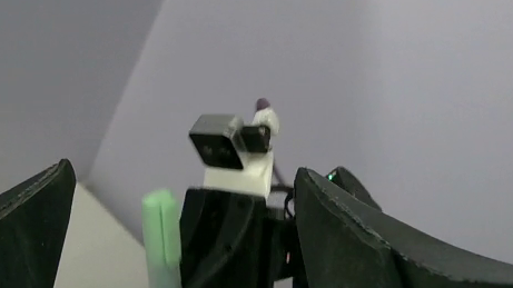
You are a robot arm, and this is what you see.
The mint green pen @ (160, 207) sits 263 millimeters from the camera.
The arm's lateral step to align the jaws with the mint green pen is 20 millimeters to the left.
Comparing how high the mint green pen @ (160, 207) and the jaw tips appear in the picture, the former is lower.
